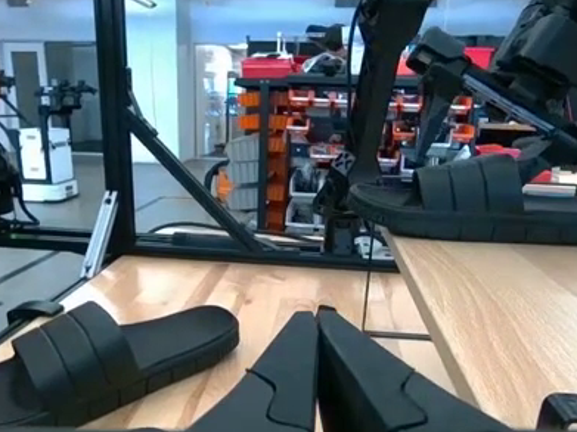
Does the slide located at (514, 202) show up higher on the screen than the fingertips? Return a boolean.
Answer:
True.
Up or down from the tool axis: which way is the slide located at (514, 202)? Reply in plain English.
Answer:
For pointing at the slide located at (514, 202), the required vertical shift in gripper coordinates is down.
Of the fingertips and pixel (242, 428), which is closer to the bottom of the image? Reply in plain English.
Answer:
Pixel (242, 428) is nearer the bottom of the image than the fingertips.
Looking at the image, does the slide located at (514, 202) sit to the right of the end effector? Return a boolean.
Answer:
true
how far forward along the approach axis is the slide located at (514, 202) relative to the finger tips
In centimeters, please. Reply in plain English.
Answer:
In the gripper's forward direction, the gap from the tips to the slide located at (514, 202) measures 24.9 cm.
